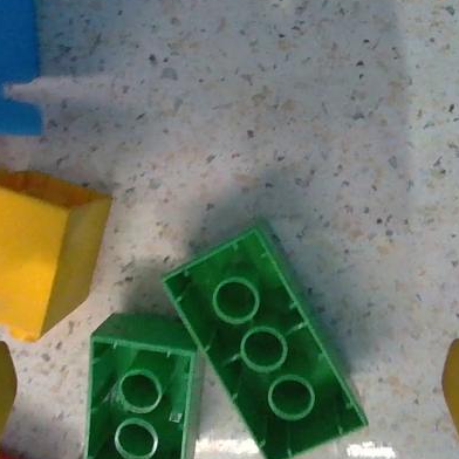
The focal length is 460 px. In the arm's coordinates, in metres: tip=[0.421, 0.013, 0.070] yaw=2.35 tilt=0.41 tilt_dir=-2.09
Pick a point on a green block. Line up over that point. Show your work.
Green block: at (235, 296)
Where the gripper would land: (242, 306)
Offset right in the picture ~ -0.003 m
Offset up in the picture ~ 0.000 m
Picture right, in the arm's axes = (cos(yaw), sin(yaw)) = (cos(2.35), sin(2.35)) = (-0.703, 0.711)
Picture up, in the arm's axes = (-sin(yaw), cos(yaw)) = (-0.711, -0.703)
Move = offset right * picture right + offset up * picture up = -0.003 * (-0.703, 0.711) + 0.000 * (-0.711, -0.703) = (0.002, -0.002) m
Goal = tip + move = (0.421, 0.013) + (0.002, -0.002) = (0.423, 0.011) m
Length of the move = sqrt(0.002**2 + (-0.002)**2) = 0.003 m
Lined up already (within 0.02 m)? 0.003 < 0.02, so yes
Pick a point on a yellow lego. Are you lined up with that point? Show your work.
Yellow lego: at (27, 235)
Where the gripper would land: (242, 306)
Offset right in the picture ~ -0.057 m
Offset up in the picture ~ 0.022 m
Picture right, in the arm's axes = (cos(yaw), sin(yaw)) = (cos(2.35), sin(2.35)) = (-0.703, 0.711)
Picture up, in the arm's axes = (-sin(yaw), cos(yaw)) = (-0.711, -0.703)
Move = offset right * picture right + offset up * picture up = -0.057 * (-0.703, 0.711) + 0.022 * (-0.711, -0.703) = (0.024, -0.056) m
Goal = tip + move = (0.421, 0.013) + (0.024, -0.056) = (0.445, -0.043) m
Length of the move = sqrt(0.024**2 + (-0.056)**2) = 0.061 m
Lined up (within 0.02 m)? 0.061 >= 0.02, so no
